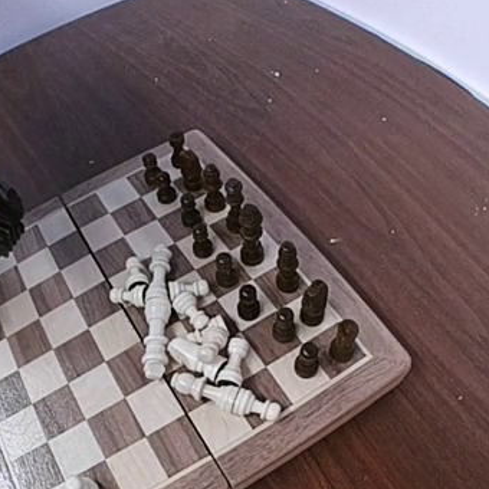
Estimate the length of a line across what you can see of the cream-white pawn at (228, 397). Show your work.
Actual span ≈ 6.9 cm
Opposite edges: (171, 382), (280, 412)
Span in the image = √((280 - 171)² + (412 - 382)²) = 113 px
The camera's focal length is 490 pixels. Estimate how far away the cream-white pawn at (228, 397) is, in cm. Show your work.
Distance from the camera = focal length × actual span / span in the image = 490 × 6.9 / 113 = 29.9 cm
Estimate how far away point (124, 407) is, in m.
0.309
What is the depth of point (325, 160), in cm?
42.5
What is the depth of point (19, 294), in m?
0.371
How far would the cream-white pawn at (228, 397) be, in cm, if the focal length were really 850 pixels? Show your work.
Distance from the camera = focal length × actual span / span in the image = 850 × 6.9 / 113 = 51.9 cm
